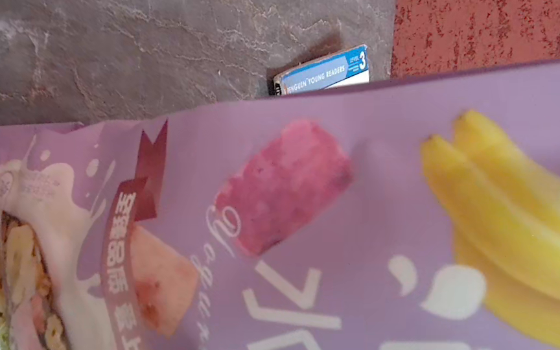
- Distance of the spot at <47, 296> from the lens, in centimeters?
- 11.3 cm.
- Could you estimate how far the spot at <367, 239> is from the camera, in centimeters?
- 8.6 cm.
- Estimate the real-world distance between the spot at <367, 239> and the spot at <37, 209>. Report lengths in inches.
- 3.6 in.
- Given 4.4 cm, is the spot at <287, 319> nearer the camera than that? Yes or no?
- No.
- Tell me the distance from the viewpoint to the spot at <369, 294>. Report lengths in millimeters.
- 85 mm.
